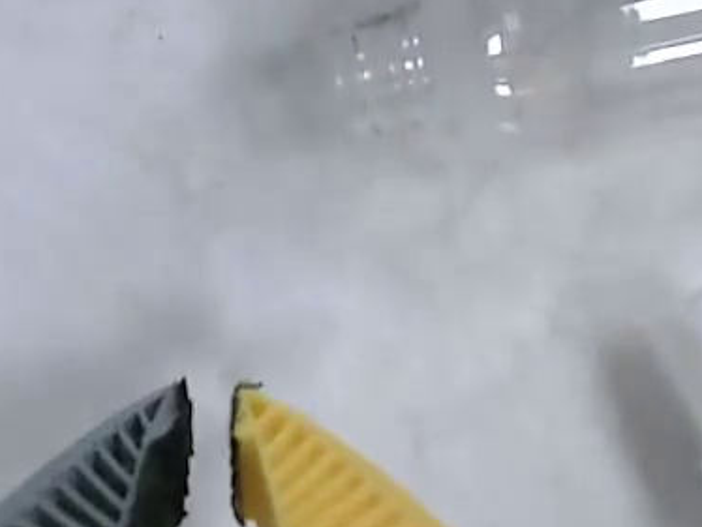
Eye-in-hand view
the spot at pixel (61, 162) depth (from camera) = 6.0 in
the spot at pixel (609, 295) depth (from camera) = 5.9 in
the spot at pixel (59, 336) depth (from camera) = 5.8 in
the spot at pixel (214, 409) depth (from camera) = 5.7 in
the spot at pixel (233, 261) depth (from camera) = 5.9 in
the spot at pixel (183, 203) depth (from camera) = 6.0 in
